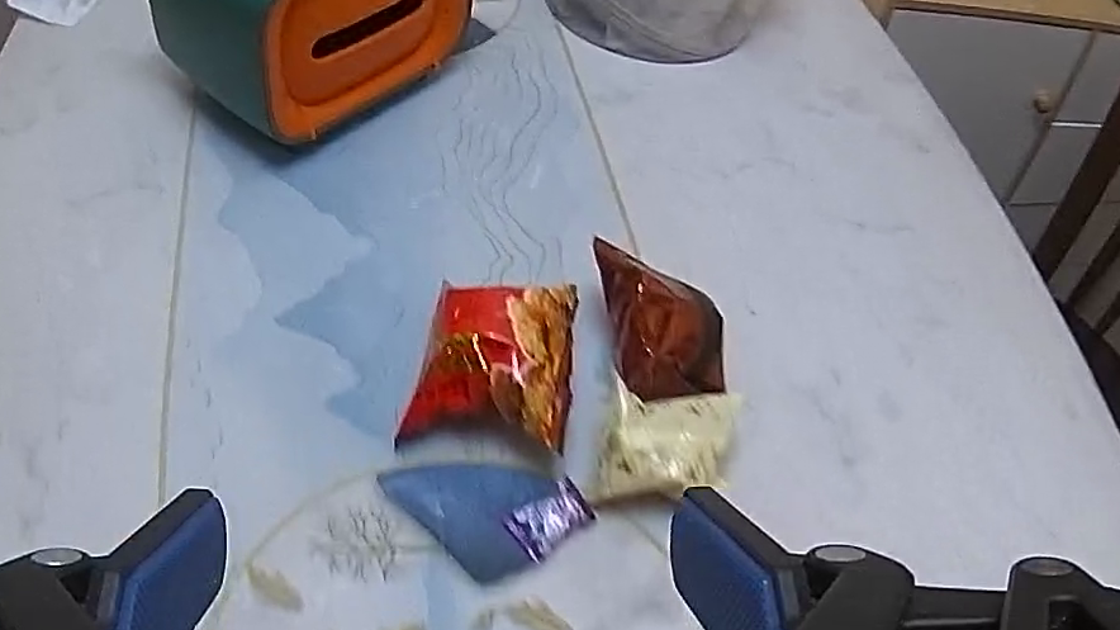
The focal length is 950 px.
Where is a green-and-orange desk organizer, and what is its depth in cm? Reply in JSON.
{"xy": [322, 13], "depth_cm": 57.4}
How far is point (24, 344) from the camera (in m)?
0.53
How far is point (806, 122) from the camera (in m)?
0.70
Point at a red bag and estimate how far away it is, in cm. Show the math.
Position in the image: (493, 368)
Edges: (424, 358), (573, 370)
Apparent size = sqrt((573 - 424)^2 + (370 - 358)^2) = 149 px
Physical size ≈ 7.8 cm
Distance = focal length * physical size / apparent size = 950 * 7.8 / 149 = 49.7 cm
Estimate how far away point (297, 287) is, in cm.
57.1
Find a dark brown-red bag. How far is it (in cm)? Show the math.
Position in the image: (658, 330)
Edges: (609, 324), (715, 305)
Apparent size = sqrt((715 - 609)^2 + (324 - 305)^2) = 108 px
Physical size ≈ 5.9 cm
Distance = focal length * physical size / apparent size = 950 * 5.9 / 108 = 51.9 cm
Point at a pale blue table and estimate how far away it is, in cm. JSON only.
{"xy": [841, 260], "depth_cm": 61.0}
